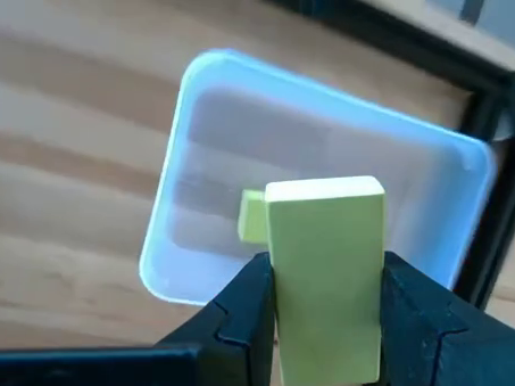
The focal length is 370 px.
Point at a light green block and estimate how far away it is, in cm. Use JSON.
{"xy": [326, 212], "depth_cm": 9.0}
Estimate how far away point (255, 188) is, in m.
0.262
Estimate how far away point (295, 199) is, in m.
0.090
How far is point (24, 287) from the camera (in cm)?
23.5
